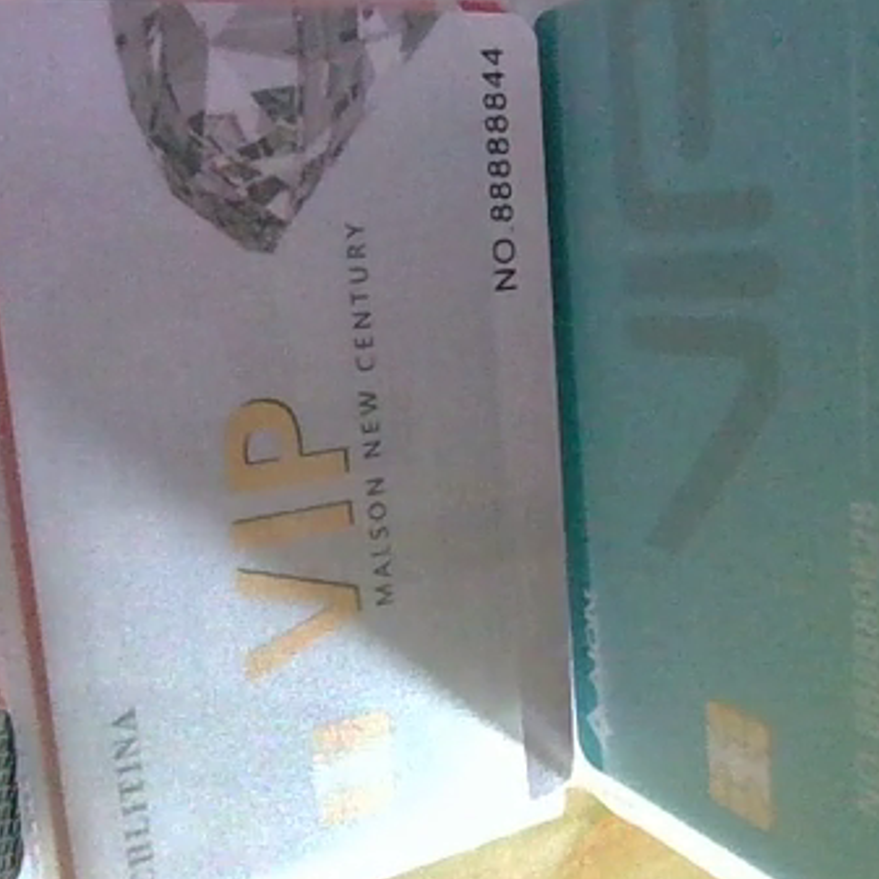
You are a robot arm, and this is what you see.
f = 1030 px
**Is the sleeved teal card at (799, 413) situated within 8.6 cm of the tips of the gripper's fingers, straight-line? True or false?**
True.

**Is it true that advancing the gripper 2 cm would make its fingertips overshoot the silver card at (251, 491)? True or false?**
True.

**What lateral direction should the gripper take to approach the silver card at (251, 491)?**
Left.

